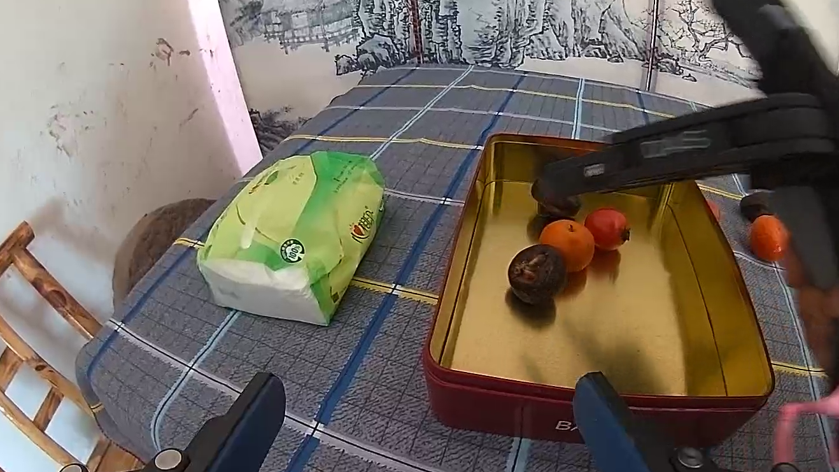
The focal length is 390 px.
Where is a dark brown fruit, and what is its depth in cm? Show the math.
Position in the image: (536, 274)
Opposite edges: (510, 284), (565, 265)
Apparent size = √((565 - 510)² + (284 - 265)²) = 58 px
Physical size ≈ 3.6 cm
Depth = focal length × physical size / apparent size = 390 × 3.6 / 58 = 24.2 cm
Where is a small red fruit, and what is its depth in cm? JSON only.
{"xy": [607, 225], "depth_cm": 25.4}
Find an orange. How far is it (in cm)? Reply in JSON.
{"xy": [575, 242], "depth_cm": 24.1}
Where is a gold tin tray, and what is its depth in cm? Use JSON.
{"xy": [663, 317], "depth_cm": 22.3}
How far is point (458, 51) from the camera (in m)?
0.73
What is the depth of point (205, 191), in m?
0.92
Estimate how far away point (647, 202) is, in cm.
31.0
